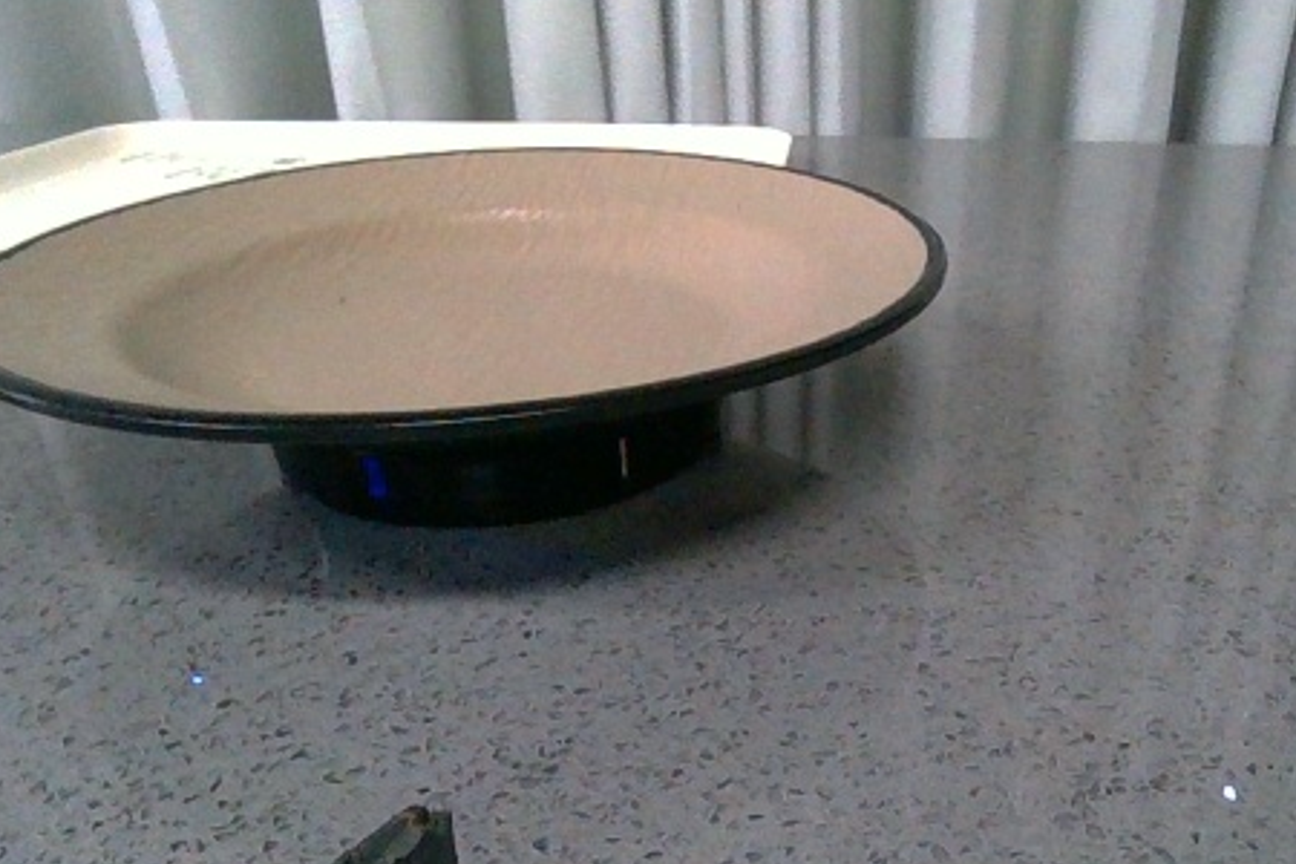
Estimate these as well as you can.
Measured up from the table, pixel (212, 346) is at 1 inch.
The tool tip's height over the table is 2 inches.
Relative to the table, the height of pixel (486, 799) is 0 inches.
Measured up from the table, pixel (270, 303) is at 1 inch.
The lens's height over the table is 5 inches.
